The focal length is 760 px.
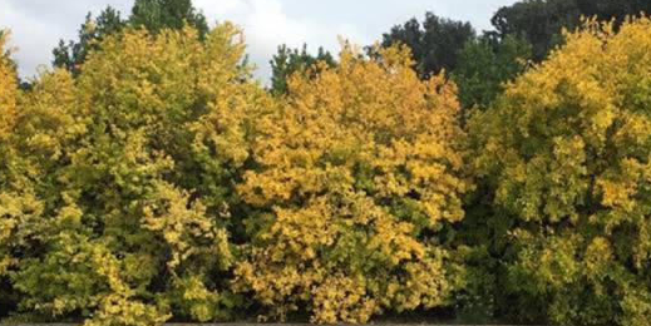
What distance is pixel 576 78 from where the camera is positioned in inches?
324

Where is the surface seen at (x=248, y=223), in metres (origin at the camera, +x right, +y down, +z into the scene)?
(-0.86, 0.69, 8.64)

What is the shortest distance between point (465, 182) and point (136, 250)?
3841mm

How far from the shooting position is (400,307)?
8394 millimetres

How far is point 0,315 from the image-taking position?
9.19 metres

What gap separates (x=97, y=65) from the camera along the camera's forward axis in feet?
30.9

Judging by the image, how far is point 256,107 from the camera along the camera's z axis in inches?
361

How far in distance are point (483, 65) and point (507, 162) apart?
5.89m

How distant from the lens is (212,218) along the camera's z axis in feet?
27.9

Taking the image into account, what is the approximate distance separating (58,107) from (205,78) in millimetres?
1698

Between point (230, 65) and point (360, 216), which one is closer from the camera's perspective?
point (360, 216)

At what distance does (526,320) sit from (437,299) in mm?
1230

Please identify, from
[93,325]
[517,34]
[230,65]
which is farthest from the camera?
[517,34]

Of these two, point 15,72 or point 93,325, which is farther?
point 15,72

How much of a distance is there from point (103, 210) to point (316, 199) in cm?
242

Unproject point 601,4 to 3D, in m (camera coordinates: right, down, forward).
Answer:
(9.01, -5.18, 24.60)

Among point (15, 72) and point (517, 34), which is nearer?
point (15, 72)

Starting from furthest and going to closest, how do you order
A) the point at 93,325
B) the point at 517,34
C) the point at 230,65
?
the point at 517,34 > the point at 230,65 > the point at 93,325

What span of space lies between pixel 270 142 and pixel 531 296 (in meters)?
3.48

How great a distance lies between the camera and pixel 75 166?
8.66m

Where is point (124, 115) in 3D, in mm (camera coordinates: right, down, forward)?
(-2265, -528, 8750)

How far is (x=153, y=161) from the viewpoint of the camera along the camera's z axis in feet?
28.5

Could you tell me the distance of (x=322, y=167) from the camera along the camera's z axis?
28.5ft
